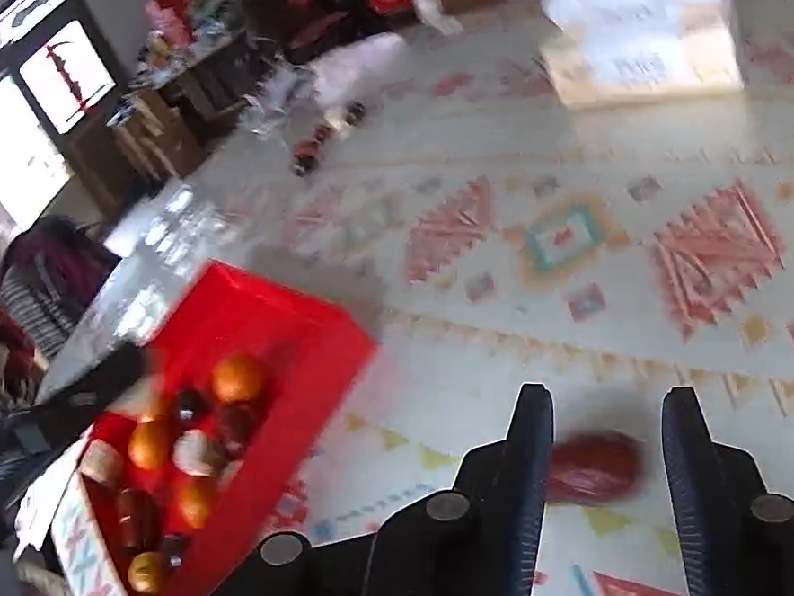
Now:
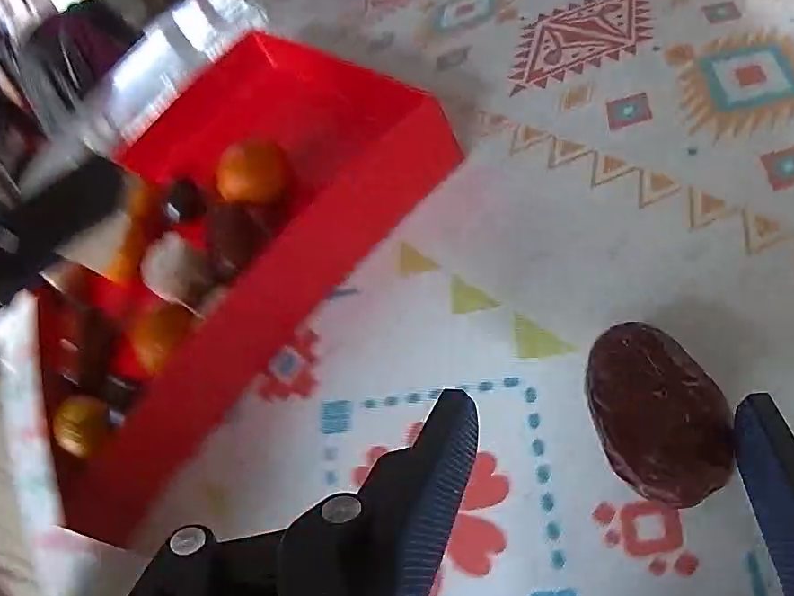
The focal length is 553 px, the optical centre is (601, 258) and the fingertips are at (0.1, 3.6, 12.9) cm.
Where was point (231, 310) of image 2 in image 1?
[243, 475]
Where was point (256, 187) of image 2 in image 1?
[244, 389]
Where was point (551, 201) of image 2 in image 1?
[434, 366]
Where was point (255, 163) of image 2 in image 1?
[239, 372]
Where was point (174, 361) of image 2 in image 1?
[211, 516]
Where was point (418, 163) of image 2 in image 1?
[347, 355]
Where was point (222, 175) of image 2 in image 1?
[218, 383]
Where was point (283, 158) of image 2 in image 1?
[258, 366]
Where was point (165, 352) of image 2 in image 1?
[204, 509]
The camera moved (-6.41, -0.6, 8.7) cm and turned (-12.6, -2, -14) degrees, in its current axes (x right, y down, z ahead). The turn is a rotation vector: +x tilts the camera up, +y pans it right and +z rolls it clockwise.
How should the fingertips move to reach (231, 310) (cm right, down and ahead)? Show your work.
Same point in image 1: (243, 475)
Lens distortion: too large to triangulate
Estimated depth ≈ 15.9 cm
Right of the camera ≈ -12.8 cm
Down from the camera ≈ 1.8 cm
From the fingertips = (right, down, depth) − fingertips = (-12.8, 1.8, 15.9) − (0.1, 3.6, 12.9) = (-12.9, -1.8, 3.0) cm
Between the fingers? no
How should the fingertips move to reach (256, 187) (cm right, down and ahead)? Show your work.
Same point in image 1: (244, 389)
Lens distortion: too large to triangulate
Estimated depth ≈ 20.9 cm
Right of the camera ≈ -15.3 cm
Down from the camera ≈ -3.1 cm
From the fingertips = (right, down, depth) − fingertips = (-15.3, -3.1, 20.9) − (0.1, 3.6, 12.9) = (-15.4, -6.7, 8.0) cm
Between the fingers? no
